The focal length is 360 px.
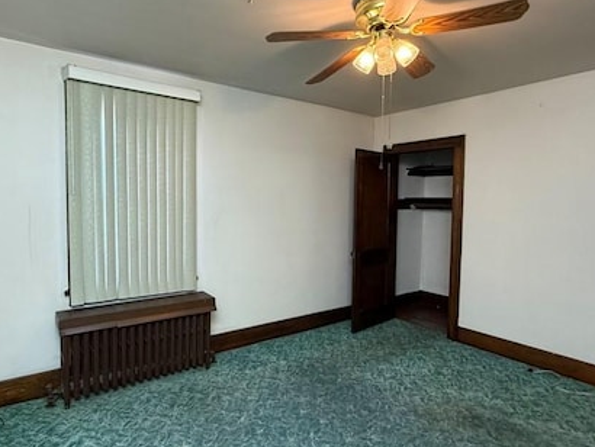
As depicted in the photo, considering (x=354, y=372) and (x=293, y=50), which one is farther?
(x=354, y=372)

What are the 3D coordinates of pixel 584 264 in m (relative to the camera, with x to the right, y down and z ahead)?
(2.38, 0.34, 3.23)

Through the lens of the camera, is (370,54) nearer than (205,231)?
Yes

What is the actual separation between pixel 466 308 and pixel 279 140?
266 centimetres

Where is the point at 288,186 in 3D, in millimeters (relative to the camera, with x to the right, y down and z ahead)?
(-124, -414, 4024)

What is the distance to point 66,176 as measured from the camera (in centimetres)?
264

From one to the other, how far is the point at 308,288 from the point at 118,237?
2200 mm

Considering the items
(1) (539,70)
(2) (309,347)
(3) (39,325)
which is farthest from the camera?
(2) (309,347)

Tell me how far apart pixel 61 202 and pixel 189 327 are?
1.42m

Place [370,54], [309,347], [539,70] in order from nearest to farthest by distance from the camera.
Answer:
1. [370,54]
2. [539,70]
3. [309,347]

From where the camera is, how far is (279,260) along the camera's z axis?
3.99 metres

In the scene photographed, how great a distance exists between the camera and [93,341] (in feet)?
8.45

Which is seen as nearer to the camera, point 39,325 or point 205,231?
point 39,325

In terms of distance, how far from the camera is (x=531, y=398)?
2881mm

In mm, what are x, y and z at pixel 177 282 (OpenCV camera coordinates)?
(-1097, 527, 3228)

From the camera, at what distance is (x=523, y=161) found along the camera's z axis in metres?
3.57

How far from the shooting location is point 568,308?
10.8 feet

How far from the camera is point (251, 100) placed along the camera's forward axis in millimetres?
3667

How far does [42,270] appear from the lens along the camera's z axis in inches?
102

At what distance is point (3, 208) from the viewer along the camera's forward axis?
2420 mm

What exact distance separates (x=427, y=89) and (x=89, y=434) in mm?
3933

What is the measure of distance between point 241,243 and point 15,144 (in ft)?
6.67

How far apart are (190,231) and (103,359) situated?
4.04 feet
